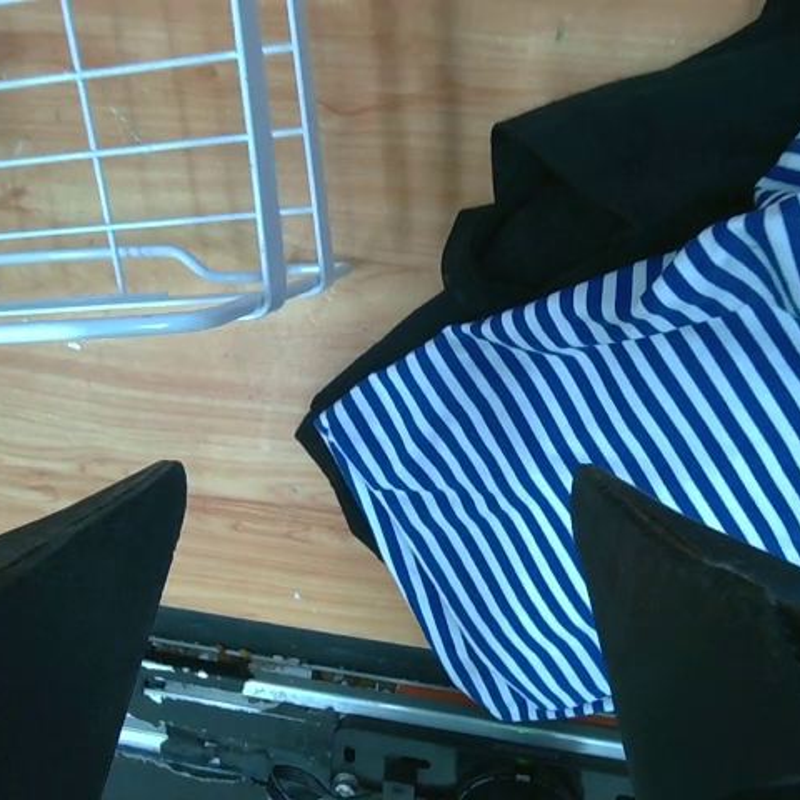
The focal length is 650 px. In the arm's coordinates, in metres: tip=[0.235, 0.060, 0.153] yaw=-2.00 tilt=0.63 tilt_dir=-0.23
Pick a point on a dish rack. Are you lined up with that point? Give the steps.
Dish rack: pixel (54, 254)
Going straight down, the gripper lands at: (427, 375)
Gap right in the image ~ -0.175 m
Gap up in the image ~ 0.045 m
Image right, in the arm's axes = (cos(yaw), sin(yaw)) = (cos(-2.00), sin(-2.00)) = (-0.416, -0.909)
Image up, in the arm's axes = (-sin(yaw), cos(yaw)) = (0.909, -0.416)
Move = gap right * image right + gap up * image up = -0.175 * (-0.416, -0.909) + 0.045 * (0.909, -0.416) = (0.114, 0.140) m
Goal = tip + move = (0.235, 0.060) + (0.114, 0.140) = (0.349, 0.200) m
Distance to move = sqrt(0.114**2 + 0.140**2) = 0.181 m
Lined up (within 0.02 m)? 0.181 >= 0.02, so no
